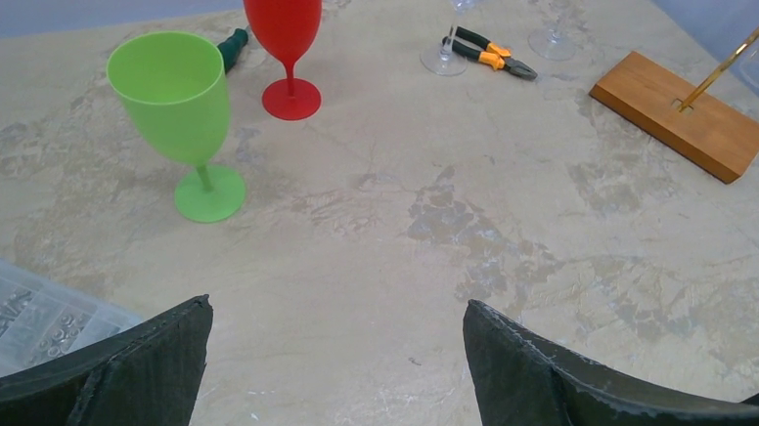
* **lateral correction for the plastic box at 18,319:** left
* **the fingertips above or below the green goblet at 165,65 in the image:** below
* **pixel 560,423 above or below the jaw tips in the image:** below
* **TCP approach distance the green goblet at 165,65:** 25.9 cm
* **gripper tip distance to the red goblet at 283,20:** 35.3 cm
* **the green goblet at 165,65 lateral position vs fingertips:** 15.4 cm left
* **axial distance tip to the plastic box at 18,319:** 9.1 cm
